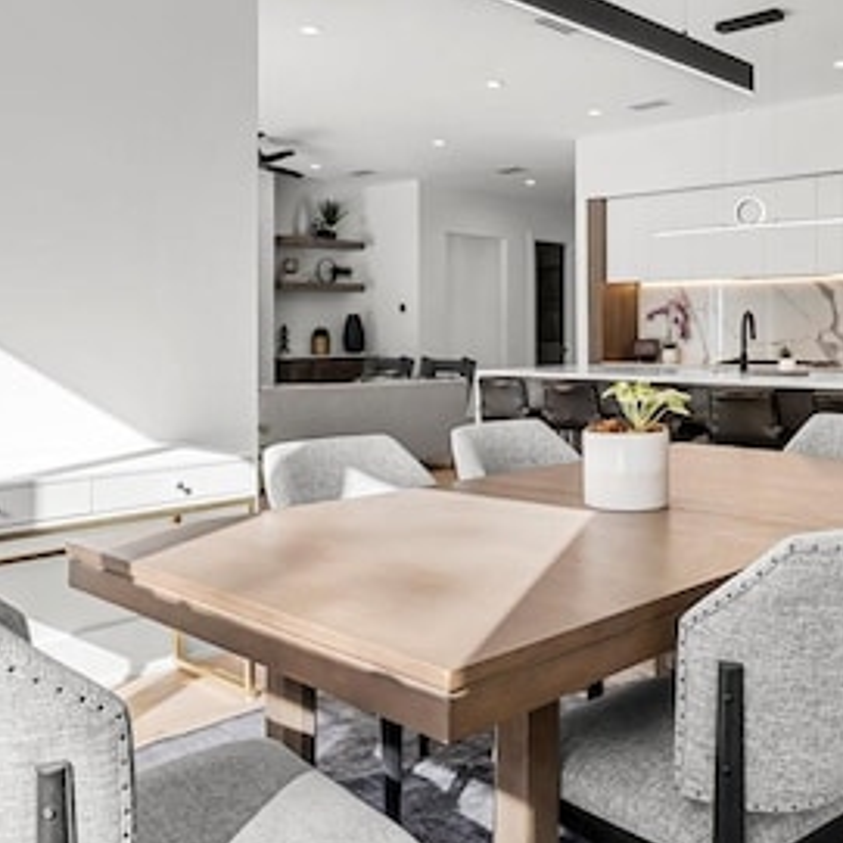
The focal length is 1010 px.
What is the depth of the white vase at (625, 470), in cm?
214.8
